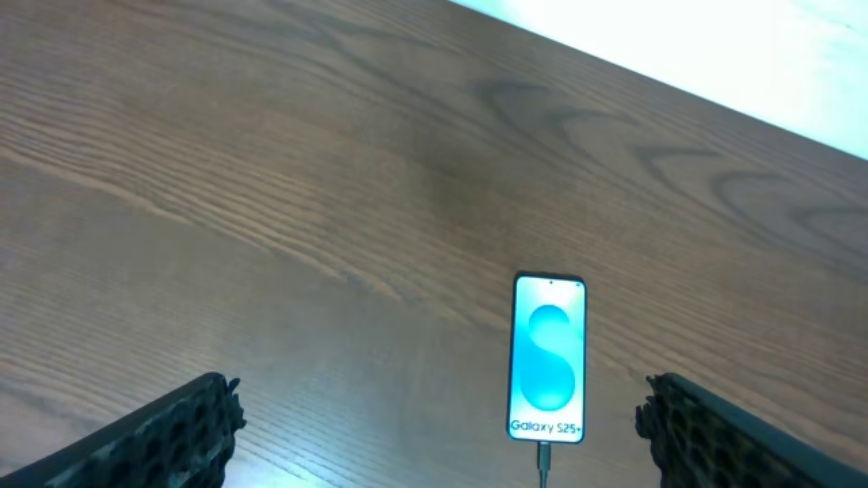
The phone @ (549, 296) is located 37.0cm from the end effector's fingertips.
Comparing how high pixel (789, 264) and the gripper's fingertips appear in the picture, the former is higher.
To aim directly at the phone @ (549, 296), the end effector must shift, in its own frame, down.
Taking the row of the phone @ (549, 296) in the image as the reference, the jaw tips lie below it.
